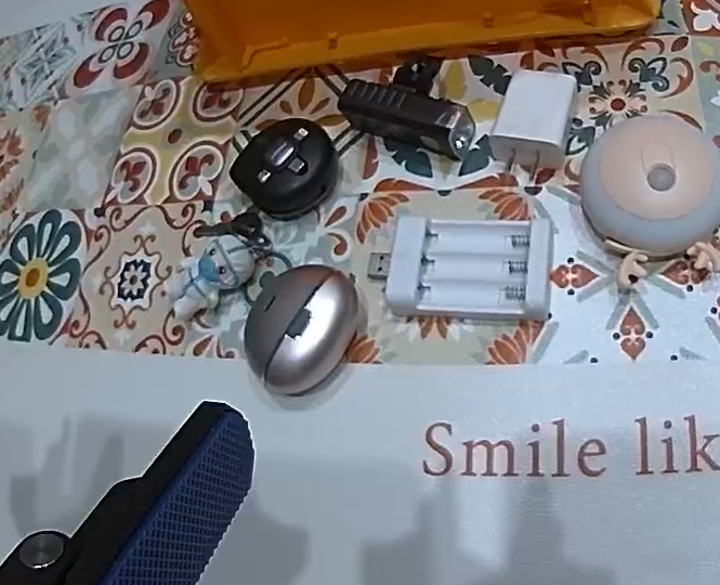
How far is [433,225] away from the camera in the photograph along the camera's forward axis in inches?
12.81

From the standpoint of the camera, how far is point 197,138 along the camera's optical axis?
16.31 inches

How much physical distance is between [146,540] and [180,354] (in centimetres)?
27.5

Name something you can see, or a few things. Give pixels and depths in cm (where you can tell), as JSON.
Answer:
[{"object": "white battery charger", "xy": [469, 270], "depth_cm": 31.3}, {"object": "small blue-and-white figurine keychain", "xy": [209, 275], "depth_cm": 34.0}, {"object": "white plug adapter", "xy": [534, 118], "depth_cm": 31.6}, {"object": "black bike-style lamp", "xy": [404, 113], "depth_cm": 33.5}, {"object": "round black cable reel", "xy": [285, 167]}]

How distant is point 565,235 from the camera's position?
0.312 meters

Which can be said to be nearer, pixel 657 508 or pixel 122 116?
pixel 657 508

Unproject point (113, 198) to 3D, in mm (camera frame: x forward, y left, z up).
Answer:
(418, 165, 56)

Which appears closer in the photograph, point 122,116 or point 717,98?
point 717,98

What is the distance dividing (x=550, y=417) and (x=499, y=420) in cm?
2.3

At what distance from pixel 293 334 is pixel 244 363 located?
2.04 inches

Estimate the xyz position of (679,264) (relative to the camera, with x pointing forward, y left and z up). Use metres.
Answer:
(0.287, -0.149, 0.011)

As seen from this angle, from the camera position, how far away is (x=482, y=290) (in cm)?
30.8

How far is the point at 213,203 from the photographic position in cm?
38.8

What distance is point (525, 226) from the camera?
0.311 metres

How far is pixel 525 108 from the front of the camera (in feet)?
1.049

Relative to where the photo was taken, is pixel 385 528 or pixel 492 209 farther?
pixel 492 209

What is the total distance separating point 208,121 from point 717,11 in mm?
328

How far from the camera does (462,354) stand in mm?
306
